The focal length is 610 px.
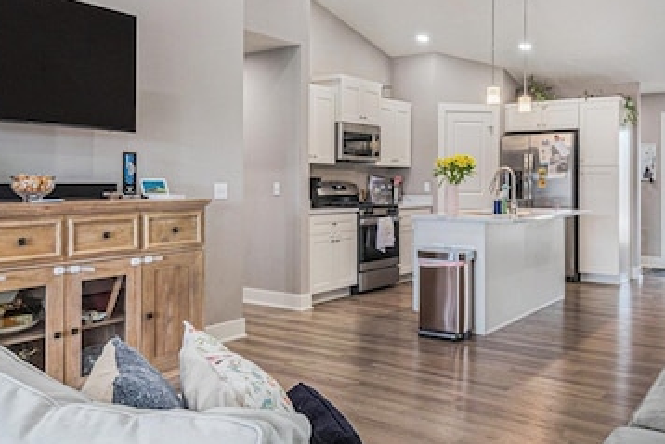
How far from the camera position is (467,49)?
7.24 meters

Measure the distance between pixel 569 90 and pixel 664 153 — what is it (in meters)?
1.64

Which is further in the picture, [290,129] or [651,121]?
[651,121]

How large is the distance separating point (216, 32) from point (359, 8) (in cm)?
255

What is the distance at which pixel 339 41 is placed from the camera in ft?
22.9

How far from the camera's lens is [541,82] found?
800 cm

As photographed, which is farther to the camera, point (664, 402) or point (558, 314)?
point (558, 314)

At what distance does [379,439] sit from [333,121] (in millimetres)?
4133

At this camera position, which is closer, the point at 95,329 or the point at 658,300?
the point at 95,329

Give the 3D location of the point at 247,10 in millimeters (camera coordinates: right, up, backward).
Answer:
(-705, 1801, -5180)

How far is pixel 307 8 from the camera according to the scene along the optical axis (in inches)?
224

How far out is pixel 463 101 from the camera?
25.1 ft

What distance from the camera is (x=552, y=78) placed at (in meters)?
7.87

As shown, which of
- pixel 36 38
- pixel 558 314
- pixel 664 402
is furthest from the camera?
pixel 558 314

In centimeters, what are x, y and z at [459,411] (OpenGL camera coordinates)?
(67, -97, -321)

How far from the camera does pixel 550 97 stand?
7.91 m

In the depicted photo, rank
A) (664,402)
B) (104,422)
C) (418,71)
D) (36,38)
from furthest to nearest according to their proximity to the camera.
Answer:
(418,71) → (36,38) → (664,402) → (104,422)

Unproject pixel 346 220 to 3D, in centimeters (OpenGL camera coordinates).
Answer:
(16, 3, -641)

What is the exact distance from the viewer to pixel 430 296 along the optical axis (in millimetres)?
4740

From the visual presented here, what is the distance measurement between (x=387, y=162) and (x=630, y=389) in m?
4.29

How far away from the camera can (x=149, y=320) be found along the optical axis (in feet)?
12.2

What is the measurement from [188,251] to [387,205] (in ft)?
11.1

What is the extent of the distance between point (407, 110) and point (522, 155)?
1.53 metres
